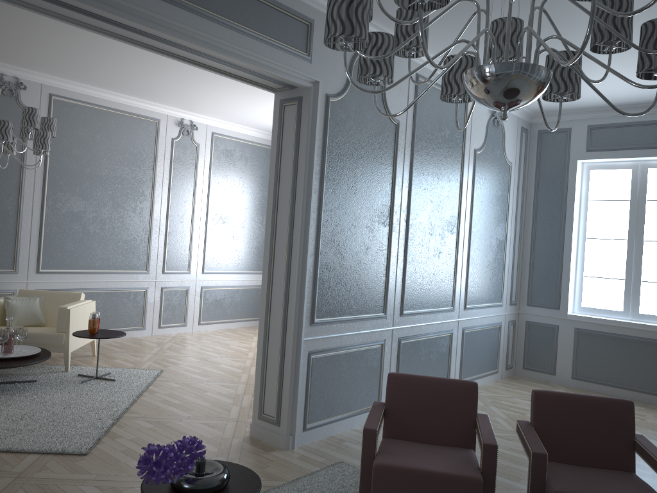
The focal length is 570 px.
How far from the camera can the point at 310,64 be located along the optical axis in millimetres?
3408

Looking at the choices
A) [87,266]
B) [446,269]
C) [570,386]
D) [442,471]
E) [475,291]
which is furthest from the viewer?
[87,266]

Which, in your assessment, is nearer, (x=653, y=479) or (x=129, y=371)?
(x=653, y=479)

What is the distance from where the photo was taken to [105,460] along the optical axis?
3.09m

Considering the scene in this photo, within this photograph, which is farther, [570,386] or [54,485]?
[570,386]

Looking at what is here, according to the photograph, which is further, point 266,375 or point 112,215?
point 112,215

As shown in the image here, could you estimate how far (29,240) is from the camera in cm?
572

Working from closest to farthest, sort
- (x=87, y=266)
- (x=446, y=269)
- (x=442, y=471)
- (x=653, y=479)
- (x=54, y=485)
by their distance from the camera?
(x=442, y=471)
(x=54, y=485)
(x=653, y=479)
(x=446, y=269)
(x=87, y=266)

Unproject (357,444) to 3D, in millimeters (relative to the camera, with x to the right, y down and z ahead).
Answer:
(181, 1314, 3597)

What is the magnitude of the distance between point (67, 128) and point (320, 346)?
13.1 feet

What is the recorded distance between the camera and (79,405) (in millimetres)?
3968

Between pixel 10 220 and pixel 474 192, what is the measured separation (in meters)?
4.45

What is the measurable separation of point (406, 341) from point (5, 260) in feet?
13.0

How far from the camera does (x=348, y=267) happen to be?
3.77 metres

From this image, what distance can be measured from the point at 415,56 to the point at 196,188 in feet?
18.3

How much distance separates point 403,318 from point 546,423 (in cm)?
173

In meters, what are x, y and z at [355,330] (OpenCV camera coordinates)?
(0.19, 0.64, 3.87)

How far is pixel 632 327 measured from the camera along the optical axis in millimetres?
5299

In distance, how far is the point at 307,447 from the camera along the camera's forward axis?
11.5 ft

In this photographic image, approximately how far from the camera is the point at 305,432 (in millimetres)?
3531

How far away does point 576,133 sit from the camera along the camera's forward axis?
18.8 feet

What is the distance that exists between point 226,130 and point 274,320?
4.56 m

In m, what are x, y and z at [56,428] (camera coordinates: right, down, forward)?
(-1.67, 1.18, 3.49)
